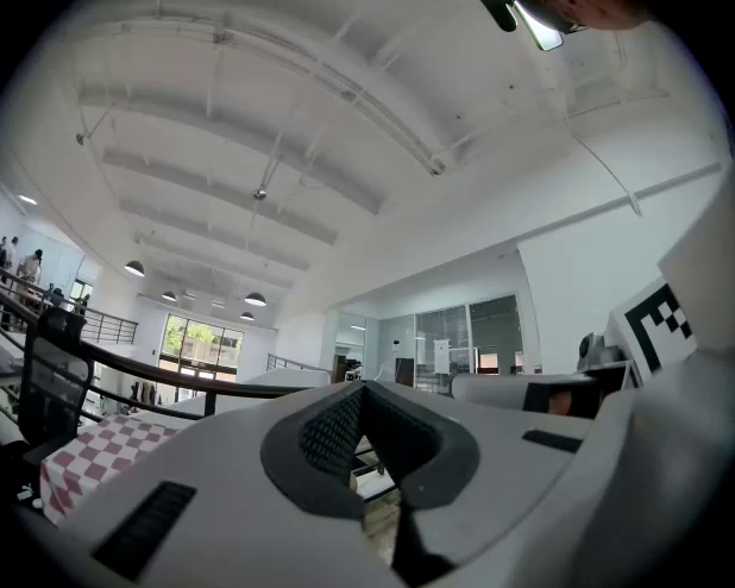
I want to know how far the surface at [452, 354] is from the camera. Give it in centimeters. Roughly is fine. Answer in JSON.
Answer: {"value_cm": 335}
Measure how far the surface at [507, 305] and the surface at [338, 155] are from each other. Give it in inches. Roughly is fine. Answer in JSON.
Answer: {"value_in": 151}
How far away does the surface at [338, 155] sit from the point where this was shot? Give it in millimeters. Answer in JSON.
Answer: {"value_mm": 2134}
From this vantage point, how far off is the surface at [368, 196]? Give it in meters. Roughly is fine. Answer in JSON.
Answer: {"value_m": 2.81}
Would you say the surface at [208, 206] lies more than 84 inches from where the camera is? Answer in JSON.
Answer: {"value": true}
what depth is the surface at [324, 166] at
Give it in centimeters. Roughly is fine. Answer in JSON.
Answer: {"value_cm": 231}
